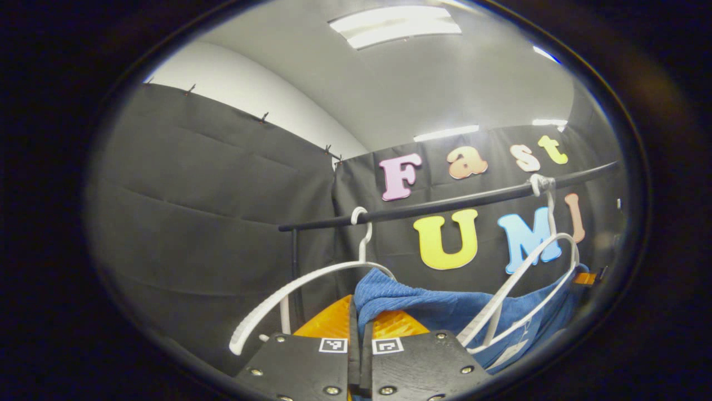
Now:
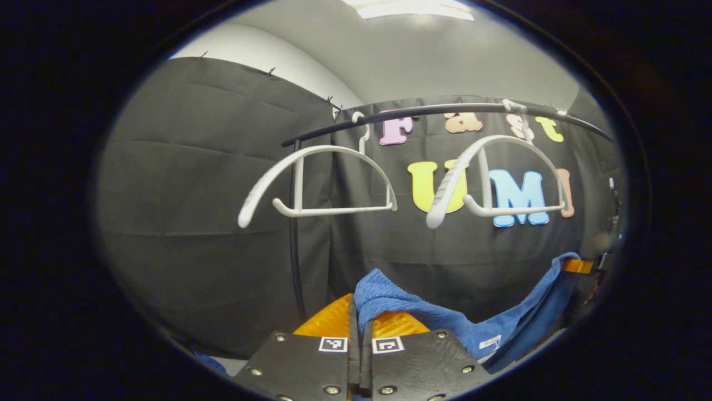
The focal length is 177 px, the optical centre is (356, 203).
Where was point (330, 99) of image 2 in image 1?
[329, 149]
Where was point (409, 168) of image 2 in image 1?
[415, 225]
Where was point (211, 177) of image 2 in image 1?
[209, 241]
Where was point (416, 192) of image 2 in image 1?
[424, 251]
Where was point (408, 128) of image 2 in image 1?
[411, 179]
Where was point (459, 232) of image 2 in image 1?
[471, 289]
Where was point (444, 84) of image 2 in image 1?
[440, 119]
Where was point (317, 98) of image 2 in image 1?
[315, 148]
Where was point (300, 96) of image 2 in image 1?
[297, 147]
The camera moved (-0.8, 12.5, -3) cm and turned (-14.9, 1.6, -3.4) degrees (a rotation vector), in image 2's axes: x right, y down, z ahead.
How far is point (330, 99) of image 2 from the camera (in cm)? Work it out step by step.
Match in image 1: (329, 149)
Lens distortion: too large to triangulate
Estimated depth ≈ 133.0 cm
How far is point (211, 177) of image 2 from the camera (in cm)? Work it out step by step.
Match in image 1: (209, 241)
Lens distortion: too large to triangulate
Estimated depth ≈ 56.6 cm
